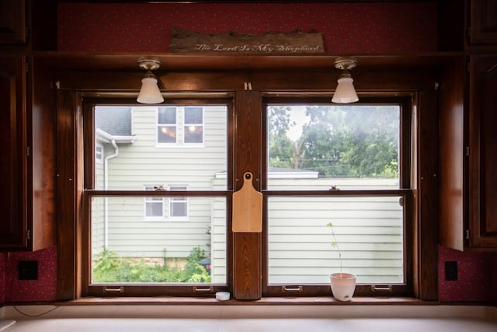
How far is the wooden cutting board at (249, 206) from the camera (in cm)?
210.0
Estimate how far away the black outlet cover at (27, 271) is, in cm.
210.4
